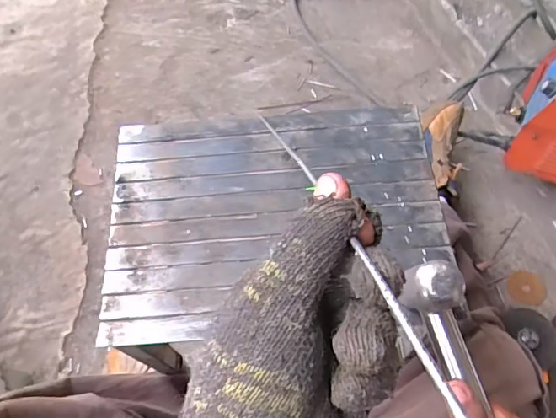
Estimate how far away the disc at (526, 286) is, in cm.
84.9
